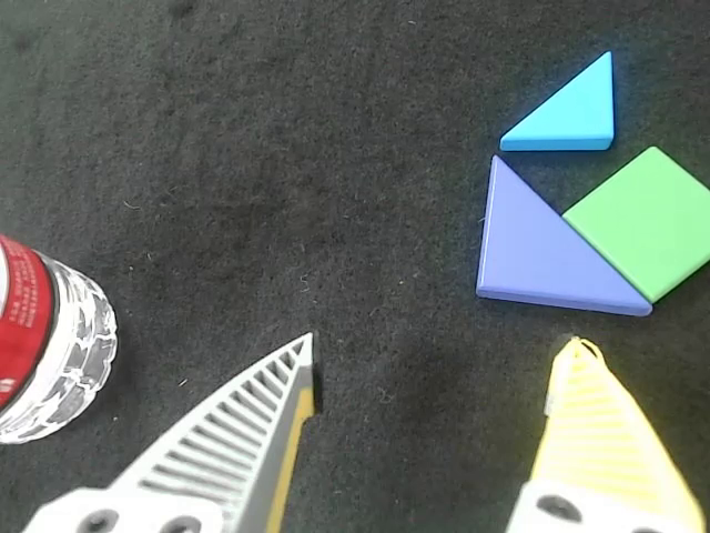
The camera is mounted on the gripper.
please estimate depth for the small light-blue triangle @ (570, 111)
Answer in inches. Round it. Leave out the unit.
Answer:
6
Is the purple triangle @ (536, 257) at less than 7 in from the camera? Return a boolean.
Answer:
True
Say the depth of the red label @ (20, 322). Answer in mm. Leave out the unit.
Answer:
133
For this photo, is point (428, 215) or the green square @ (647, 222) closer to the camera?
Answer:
green square @ (647, 222)
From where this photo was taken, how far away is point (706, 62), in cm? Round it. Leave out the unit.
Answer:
17
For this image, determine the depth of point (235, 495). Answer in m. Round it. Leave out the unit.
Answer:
0.08
